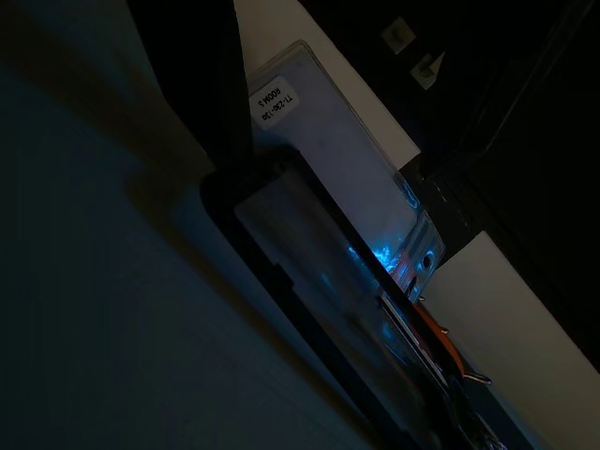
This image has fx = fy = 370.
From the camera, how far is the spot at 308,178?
about 4.6 inches

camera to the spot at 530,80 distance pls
about 2.7 inches

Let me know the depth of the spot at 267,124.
about 4.8 inches

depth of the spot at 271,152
about 4.6 inches

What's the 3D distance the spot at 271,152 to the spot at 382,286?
about 2.2 inches

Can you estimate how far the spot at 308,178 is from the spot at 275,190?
about 0.5 inches

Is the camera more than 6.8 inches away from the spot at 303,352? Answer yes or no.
no

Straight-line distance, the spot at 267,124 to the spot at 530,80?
about 3.0 inches

